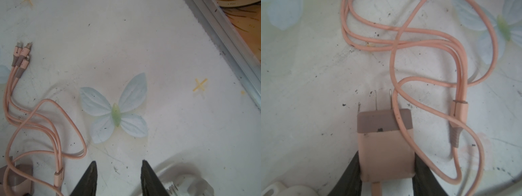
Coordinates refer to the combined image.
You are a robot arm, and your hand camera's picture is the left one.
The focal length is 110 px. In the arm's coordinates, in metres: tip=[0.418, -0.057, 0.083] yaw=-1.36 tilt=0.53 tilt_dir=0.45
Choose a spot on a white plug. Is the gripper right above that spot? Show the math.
White plug: pixel (188, 188)
Spot straight below the gripper: (124, 141)
Gap right in the image ≈ 0.078 m
Gap up in the image ≈ -0.044 m
Image right, in the arm's axes = (cos(yaw), sin(yaw)) = (cos(-1.36), sin(-1.36)) = (0.209, -0.978)
Image up, in the arm's axes = (-sin(yaw), cos(yaw)) = (0.978, 0.209)
Move = gap right × image right + gap up × image up = 0.078 × (0.209, -0.978) + (-0.044) × (0.978, 0.209) = (-0.027, -0.085) m
Goal = tip + move = (0.418, -0.057) + (-0.027, -0.085) = (0.391, -0.142) m
Distance to move = √((-0.027)² + (-0.085)²) = 0.089 m
Lined up (within 0.02 m)? 0.089 ≥ 0.02, so no
